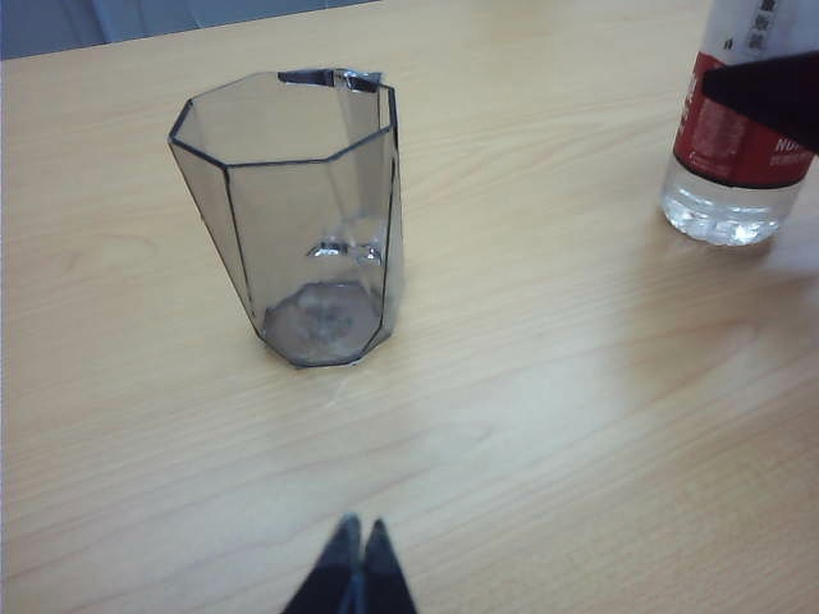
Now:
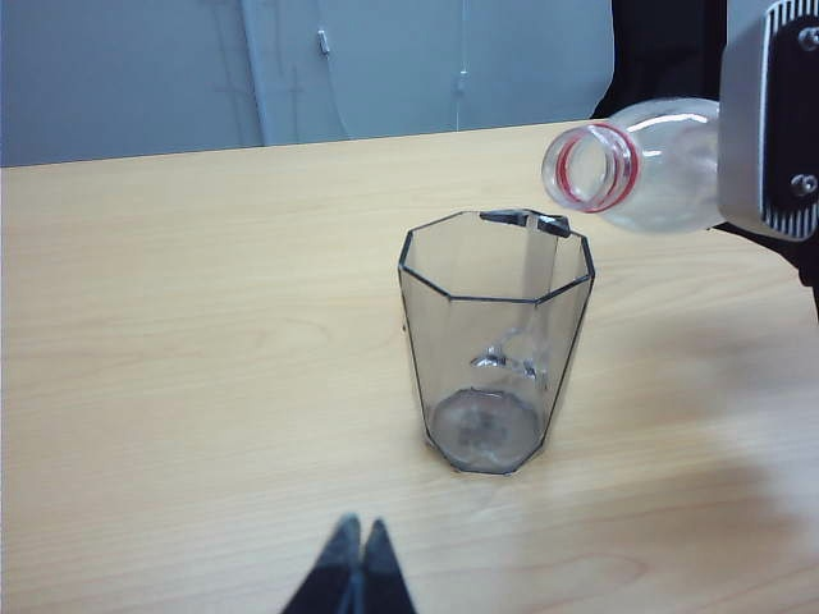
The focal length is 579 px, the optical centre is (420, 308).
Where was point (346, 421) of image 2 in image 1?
[174, 336]
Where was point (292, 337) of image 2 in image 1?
[110, 254]
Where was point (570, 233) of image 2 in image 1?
[378, 86]
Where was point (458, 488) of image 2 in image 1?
[301, 385]
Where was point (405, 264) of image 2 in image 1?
[176, 136]
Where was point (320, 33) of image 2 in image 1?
out of view
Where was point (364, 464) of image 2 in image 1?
[195, 378]
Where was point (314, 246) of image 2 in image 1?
[135, 151]
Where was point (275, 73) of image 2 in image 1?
out of view
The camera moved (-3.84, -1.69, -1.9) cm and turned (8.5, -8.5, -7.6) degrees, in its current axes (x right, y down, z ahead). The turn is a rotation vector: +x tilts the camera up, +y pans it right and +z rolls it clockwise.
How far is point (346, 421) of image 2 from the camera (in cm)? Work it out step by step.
In image 1: (174, 336)
Lens distortion: small
Corrected for the turn = (174, 336) rotated by (-8.5, 8.5, 7.6) degrees = (260, 393)
Parallax in x = 260 − 346 = -86 px
Pixels from centre = 260 − 420 = -160 px
Depth = (focal length × move right − pixels from centre × move ahead) ÷ parallax = (579 × (-3.84) − (-160) × (-1.9)) ÷ (-86) = (-2223.36 − 304) ÷ (-86) = -2527.36 ÷ (-86) = 29.4 cm
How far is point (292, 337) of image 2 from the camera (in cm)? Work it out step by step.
In image 1: (110, 254)
Lens distortion: small
Corrected for the turn = (110, 254) rotated by (-8.5, 8.5, 7.6) degrees = (218, 308)
Parallax in x = 218 − 292 = -74 px
Pixels from centre = 218 − 420 = -202 px
Depth = (focal length × move right − pixels from centre × move ahead) ÷ parallax = (579 × (-3.84) − (-202) × (-1.9)) ÷ (-74) = (-2223.36 − 383.8) ÷ (-74) = -2607.16 ÷ (-74) = 35.2 cm
